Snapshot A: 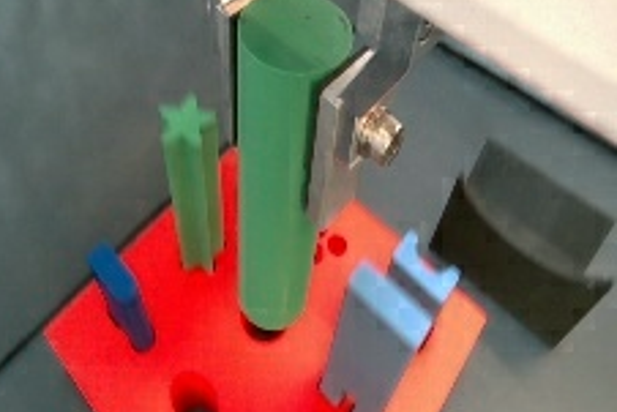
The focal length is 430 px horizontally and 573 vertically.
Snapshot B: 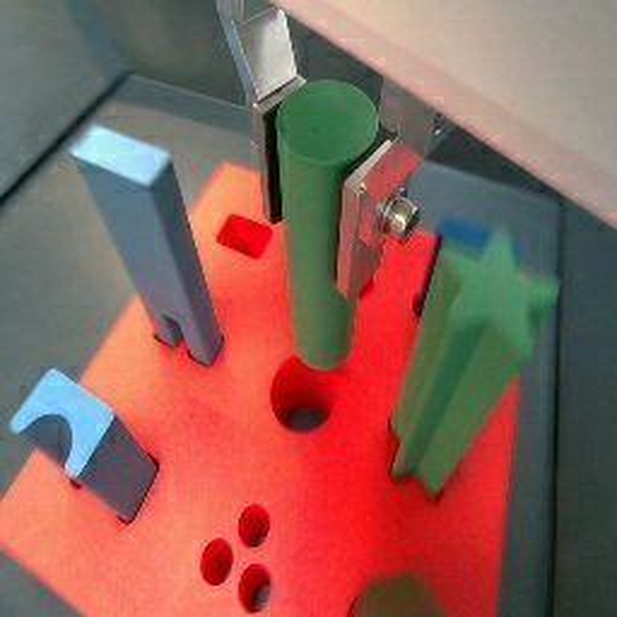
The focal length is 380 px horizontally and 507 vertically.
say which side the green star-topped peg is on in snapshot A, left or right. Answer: left
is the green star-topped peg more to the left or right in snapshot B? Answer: right
